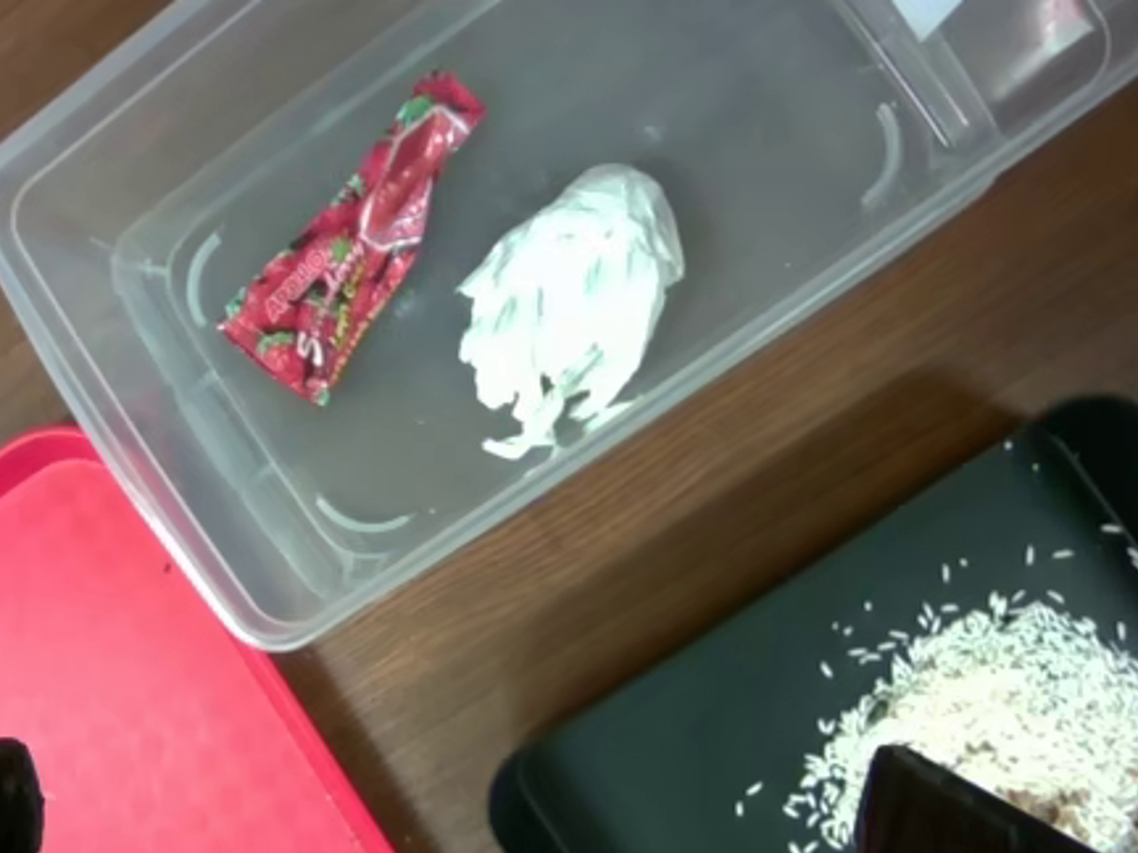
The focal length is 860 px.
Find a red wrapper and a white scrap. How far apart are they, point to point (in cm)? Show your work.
Red wrapper: at (351, 238), depth ≈ 33.9 cm
White scrap: at (575, 290), depth ≈ 31.7 cm
Gap across the image ≈ 8.9 cm
Depth gap = 33.9 − 31.7 = 2.2 cm
Distance = √(gap across the image² + depth gap²) = √(8.9² + 2.2²) = 9.2 cm
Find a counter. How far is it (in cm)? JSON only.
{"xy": [401, 670], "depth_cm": 35.6}
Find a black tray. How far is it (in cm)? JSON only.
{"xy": [670, 788], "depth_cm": 33.9}
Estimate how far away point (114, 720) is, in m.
0.369
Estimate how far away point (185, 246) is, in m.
0.363
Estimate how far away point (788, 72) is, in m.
0.337
